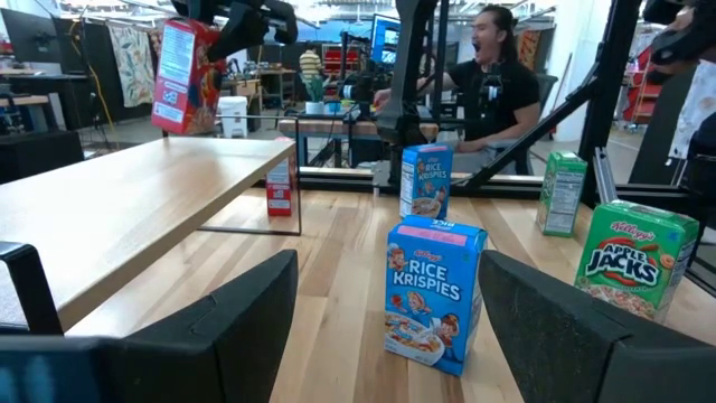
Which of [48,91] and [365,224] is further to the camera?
[48,91]

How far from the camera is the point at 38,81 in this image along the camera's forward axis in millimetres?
3294

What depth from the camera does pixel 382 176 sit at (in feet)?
2.591

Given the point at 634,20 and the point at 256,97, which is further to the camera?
the point at 256,97

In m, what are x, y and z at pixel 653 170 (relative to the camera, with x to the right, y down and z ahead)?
(1.719, -0.197, 2.096)

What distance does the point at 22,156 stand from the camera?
2.659 metres

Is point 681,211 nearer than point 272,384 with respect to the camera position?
No

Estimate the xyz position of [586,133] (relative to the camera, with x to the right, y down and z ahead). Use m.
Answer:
(0.443, -0.138, 0.703)

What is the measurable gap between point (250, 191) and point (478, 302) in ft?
1.903

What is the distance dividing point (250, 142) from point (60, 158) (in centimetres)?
337.0

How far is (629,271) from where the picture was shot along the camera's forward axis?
0.344 m

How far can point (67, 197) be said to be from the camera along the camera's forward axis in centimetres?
28.9

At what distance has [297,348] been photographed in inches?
13.35

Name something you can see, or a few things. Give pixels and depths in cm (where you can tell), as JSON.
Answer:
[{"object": "blue box", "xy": [435, 293], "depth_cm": 29.2}, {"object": "person", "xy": [492, 90]}]

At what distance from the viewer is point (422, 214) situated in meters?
0.618

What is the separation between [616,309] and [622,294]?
357 mm

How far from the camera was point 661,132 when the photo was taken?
203.0 cm

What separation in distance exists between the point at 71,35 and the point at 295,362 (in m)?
4.843
